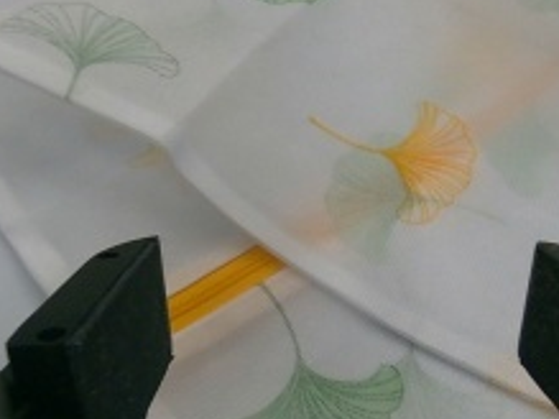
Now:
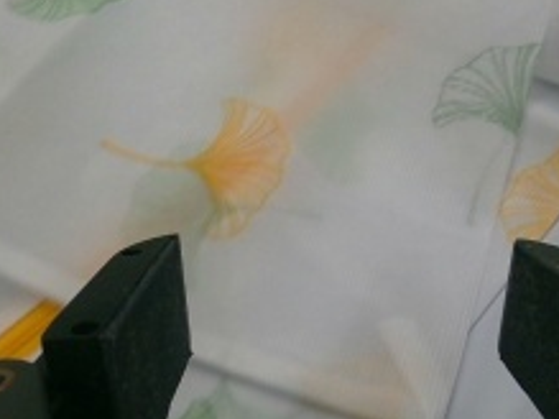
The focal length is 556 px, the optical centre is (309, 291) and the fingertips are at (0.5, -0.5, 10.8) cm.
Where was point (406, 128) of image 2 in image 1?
out of view
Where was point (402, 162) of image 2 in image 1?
out of view
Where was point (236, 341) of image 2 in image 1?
[425, 316]
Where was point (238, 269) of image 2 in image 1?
[428, 253]
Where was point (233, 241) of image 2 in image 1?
[424, 227]
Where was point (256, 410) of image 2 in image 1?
[443, 381]
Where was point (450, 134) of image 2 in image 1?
out of view
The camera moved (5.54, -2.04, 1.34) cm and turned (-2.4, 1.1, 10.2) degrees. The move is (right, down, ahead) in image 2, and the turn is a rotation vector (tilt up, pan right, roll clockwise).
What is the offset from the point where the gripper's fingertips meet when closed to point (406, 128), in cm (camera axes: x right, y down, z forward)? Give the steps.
Same point in image 1: out of view, so can't triangulate
Depth by eye ≈ 19.3 cm
Right of the camera = (x − centre x) × depth ÷ focal length = (406 − 309) × 19.3 ÷ 556 = 3.4 cm
Down from the camera = (y − centre y) × depth ÷ focal length = (128 − 291) × 19.3 ÷ 556 = -5.7 cm
Offset = (right, down, depth) − fingertips = (3.4, -5.7, 19.3) − (0.5, -0.5, 10.8) = (2.9, -5.2, 8.5) cm
If I closed now, would that point be between the fingertips? no
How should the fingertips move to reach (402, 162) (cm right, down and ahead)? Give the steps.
Same point in image 1: out of view, so can't triangulate
Depth by eye ≈ 18.7 cm
Right of the camera = (x − centre x) × depth ÷ focal length = (402 − 309) × 18.7 ÷ 556 = 3.1 cm
Down from the camera = (y − centre y) × depth ÷ focal length = (162 − 291) × 18.7 ÷ 556 = -4.3 cm
Offset = (right, down, depth) − fingertips = (3.1, -4.3, 18.7) − (0.5, -0.5, 10.8) = (2.6, -3.8, 7.9) cm
If I closed now, would that point be between the fingertips? no
